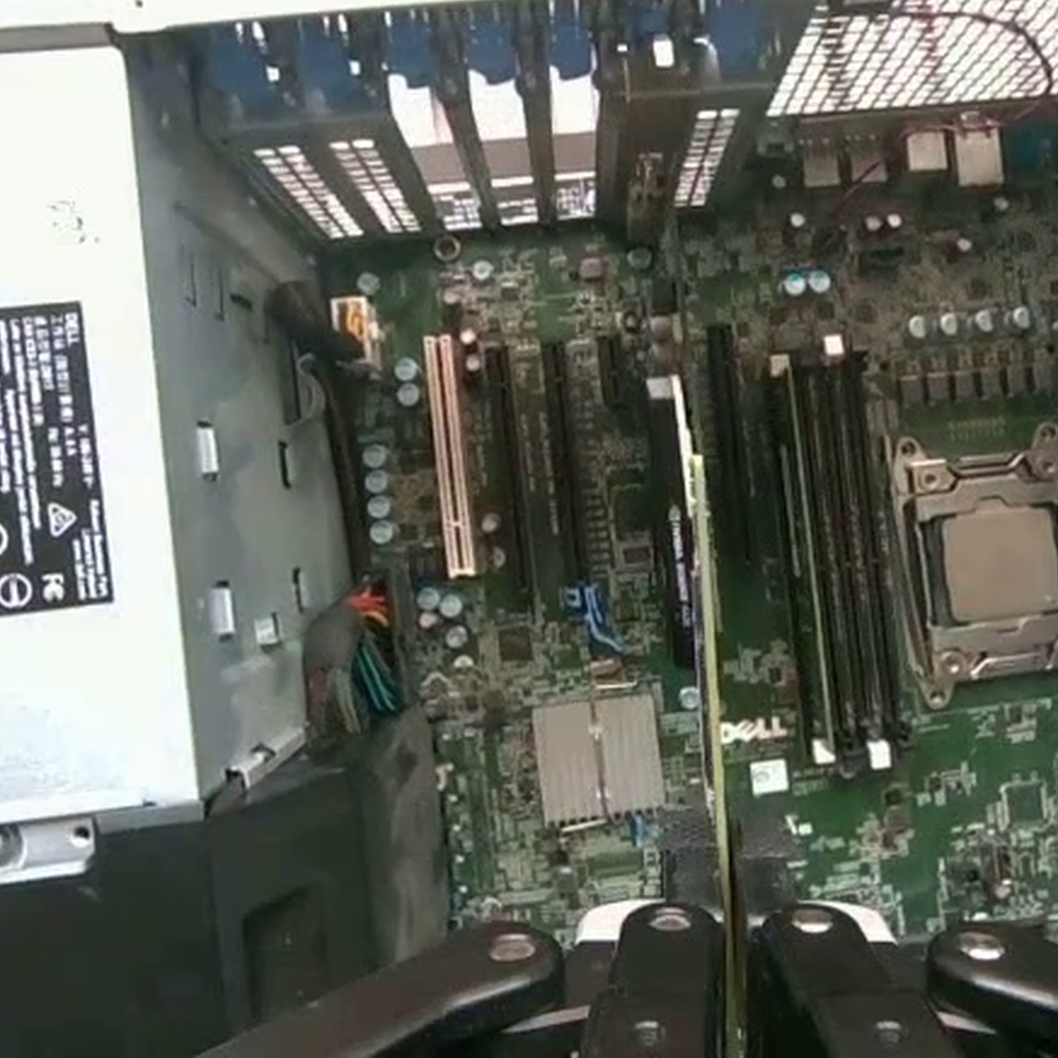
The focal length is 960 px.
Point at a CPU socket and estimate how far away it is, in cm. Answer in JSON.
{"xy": [991, 562], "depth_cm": 35.9}
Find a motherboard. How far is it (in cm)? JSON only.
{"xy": [1027, 829], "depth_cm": 36.3}
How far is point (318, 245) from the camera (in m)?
0.340
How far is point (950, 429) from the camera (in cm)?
36.6
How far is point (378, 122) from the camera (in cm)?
24.9
